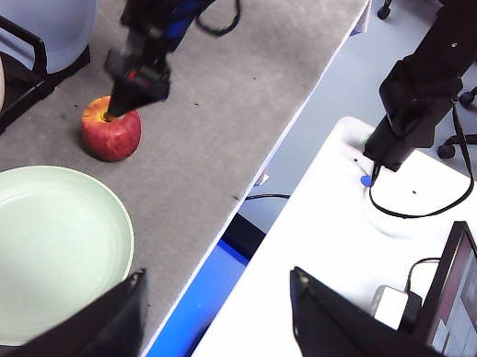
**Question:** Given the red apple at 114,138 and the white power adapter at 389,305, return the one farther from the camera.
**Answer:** the red apple

